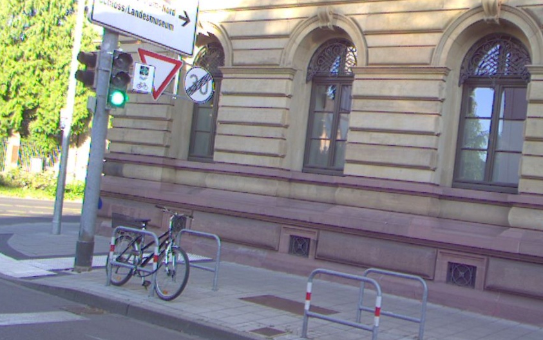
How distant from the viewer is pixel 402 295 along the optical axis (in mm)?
9679

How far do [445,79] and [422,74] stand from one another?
15.5 inches

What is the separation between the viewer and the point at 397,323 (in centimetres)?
774

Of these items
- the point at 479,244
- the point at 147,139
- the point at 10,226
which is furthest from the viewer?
the point at 10,226

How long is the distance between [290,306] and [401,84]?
161 inches

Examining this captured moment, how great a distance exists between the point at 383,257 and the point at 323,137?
3459 mm

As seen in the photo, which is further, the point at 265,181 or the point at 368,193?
the point at 265,181

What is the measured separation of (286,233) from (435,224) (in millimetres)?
2888

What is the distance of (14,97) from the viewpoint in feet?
144

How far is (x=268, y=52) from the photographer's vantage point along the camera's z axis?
12262mm

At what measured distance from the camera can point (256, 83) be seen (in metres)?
12.3

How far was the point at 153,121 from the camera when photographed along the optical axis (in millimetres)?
14268

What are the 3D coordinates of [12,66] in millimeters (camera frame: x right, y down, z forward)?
(-16100, -6232, 43897)

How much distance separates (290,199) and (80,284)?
4360 millimetres

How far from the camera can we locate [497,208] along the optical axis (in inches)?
371

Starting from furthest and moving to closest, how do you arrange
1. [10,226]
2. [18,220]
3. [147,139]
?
1. [18,220]
2. [10,226]
3. [147,139]

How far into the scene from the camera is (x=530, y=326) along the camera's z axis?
27.4 ft

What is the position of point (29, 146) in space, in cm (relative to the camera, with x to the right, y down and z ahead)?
(-1662, -144, 4787)

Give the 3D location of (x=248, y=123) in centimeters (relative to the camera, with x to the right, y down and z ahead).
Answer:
(-40, -84, 1245)

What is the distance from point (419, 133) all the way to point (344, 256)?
2309 millimetres

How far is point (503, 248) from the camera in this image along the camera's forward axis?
8757 mm

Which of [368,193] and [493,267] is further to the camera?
[368,193]

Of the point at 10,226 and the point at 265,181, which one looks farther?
the point at 10,226
